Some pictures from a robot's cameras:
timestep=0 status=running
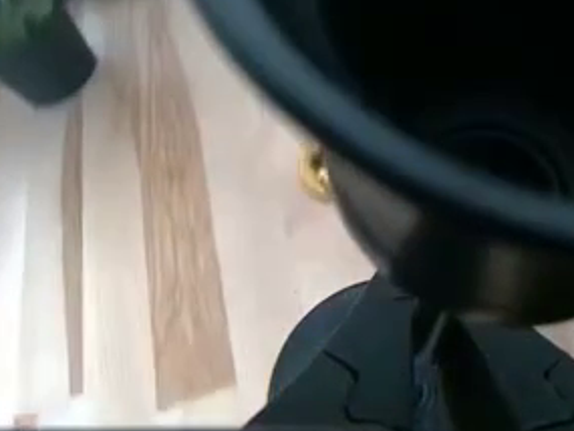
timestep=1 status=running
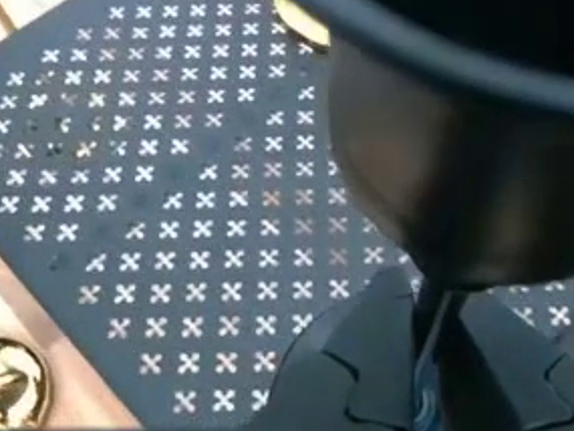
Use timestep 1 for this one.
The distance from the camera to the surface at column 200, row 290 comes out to 214 millimeters.
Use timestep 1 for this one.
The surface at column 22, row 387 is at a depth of 346 millimeters.
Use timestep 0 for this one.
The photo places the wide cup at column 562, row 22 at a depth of 89 millimeters.
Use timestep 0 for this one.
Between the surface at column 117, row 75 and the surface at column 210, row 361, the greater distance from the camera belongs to the surface at column 117, row 75.
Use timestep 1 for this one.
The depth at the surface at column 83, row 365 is 355 millimeters.
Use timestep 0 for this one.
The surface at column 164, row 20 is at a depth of 548 millimeters.
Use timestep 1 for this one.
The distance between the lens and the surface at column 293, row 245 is 218 millimeters.
